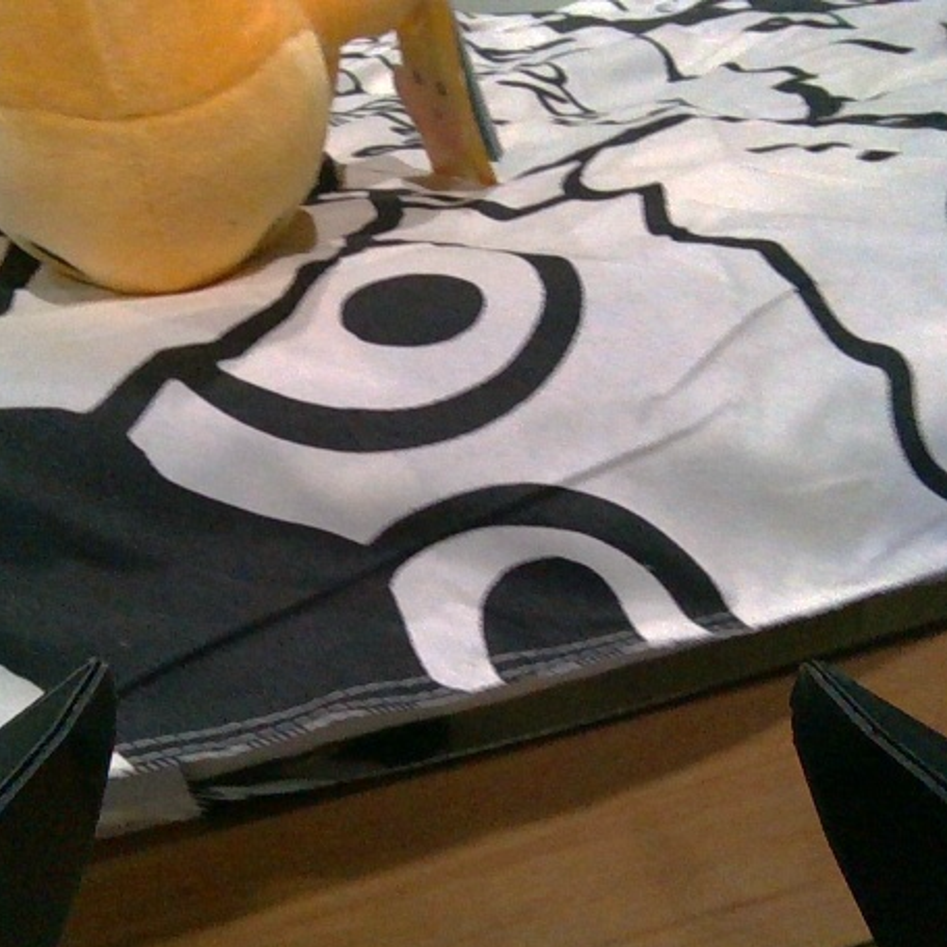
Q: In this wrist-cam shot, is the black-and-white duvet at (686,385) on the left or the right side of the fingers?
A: right
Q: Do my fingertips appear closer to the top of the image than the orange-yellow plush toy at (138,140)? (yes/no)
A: no
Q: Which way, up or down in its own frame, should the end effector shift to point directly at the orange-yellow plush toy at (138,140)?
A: up
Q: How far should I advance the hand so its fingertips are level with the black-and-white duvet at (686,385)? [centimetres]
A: 9.4 centimetres
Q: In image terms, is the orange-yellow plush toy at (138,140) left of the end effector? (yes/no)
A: yes
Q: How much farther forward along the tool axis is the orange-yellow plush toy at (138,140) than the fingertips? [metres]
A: 0.133 metres
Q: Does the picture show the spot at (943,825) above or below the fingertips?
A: below
